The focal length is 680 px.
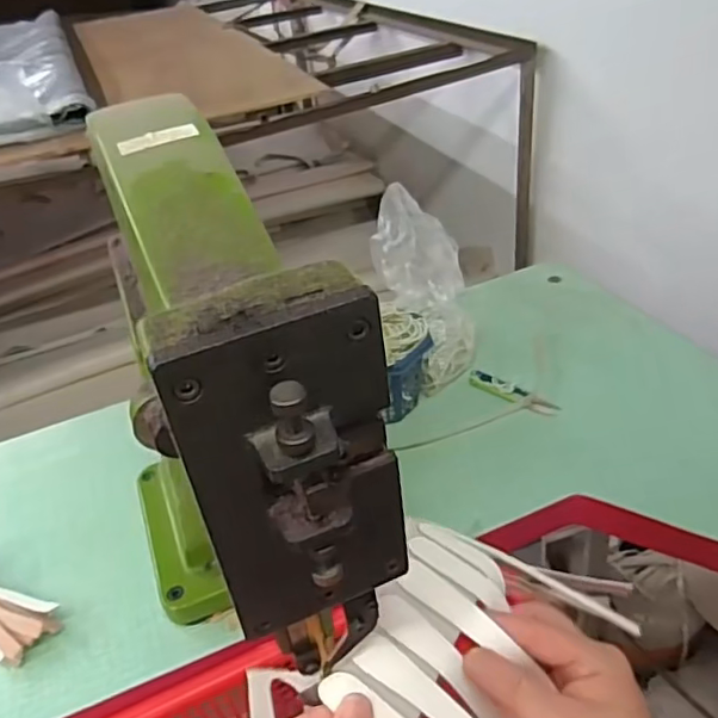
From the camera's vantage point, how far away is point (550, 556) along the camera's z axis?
3.550 feet

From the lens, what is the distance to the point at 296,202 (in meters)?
2.22

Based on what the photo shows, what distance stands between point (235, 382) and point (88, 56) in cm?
183.7

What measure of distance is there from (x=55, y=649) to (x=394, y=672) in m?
0.34

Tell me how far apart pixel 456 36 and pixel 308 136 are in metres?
0.92

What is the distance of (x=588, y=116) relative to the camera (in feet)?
4.52

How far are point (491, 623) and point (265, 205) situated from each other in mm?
2031

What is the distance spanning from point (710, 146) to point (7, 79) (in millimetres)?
1235

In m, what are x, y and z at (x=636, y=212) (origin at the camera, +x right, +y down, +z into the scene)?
(0.567, -0.299, 1.394)

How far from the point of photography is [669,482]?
624mm

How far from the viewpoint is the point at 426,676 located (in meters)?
0.34

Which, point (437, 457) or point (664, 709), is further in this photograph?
point (664, 709)

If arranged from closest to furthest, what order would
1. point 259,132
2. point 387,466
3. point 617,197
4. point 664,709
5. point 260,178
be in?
point 387,466, point 664,709, point 259,132, point 617,197, point 260,178

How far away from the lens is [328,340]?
0.739ft

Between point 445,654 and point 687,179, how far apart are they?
1172 mm

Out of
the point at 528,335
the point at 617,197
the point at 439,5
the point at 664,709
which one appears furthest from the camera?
the point at 439,5

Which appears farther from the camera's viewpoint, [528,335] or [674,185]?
[674,185]

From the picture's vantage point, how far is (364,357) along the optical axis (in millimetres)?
235

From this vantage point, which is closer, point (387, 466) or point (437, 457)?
point (387, 466)

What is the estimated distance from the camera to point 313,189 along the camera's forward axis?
231.0cm

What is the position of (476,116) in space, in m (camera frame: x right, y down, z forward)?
(0.284, -0.587, 1.648)

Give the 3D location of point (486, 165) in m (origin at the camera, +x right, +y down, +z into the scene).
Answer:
(0.307, -0.469, 1.648)

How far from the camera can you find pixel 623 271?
147.5 cm
